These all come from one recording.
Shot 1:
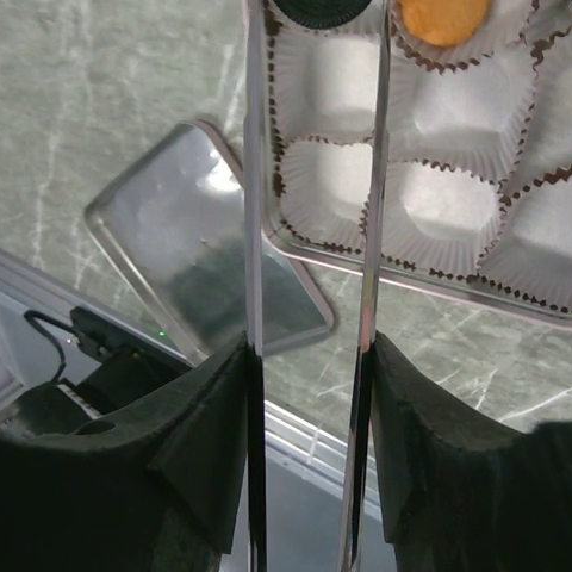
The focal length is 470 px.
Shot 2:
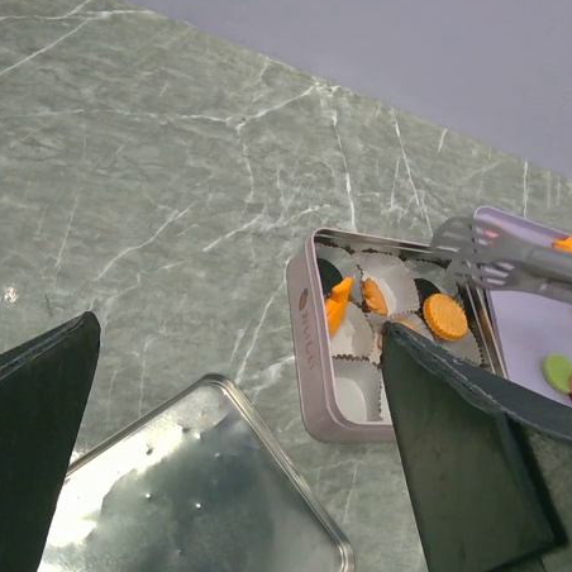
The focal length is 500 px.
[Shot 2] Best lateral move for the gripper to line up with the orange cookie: right.
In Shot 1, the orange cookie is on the right.
